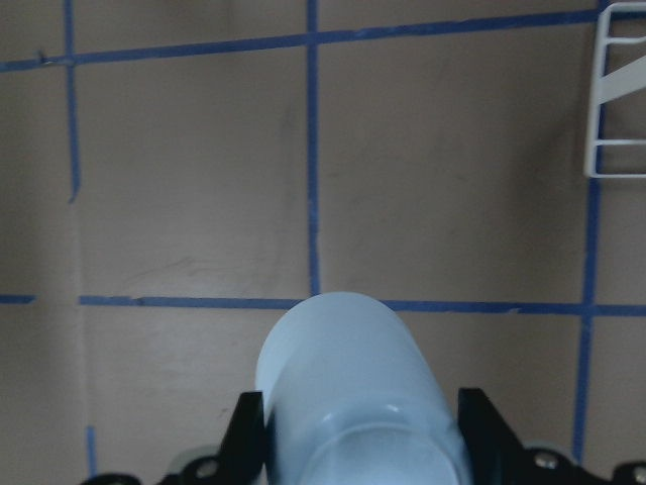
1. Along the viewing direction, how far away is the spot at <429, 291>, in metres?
Roughly 0.423 m from the viewpoint.
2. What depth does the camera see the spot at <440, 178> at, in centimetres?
It's 41.0 cm away.
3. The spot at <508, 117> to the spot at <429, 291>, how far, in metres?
Approximately 0.163 m.
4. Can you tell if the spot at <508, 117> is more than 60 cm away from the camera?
no
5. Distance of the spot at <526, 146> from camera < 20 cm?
no
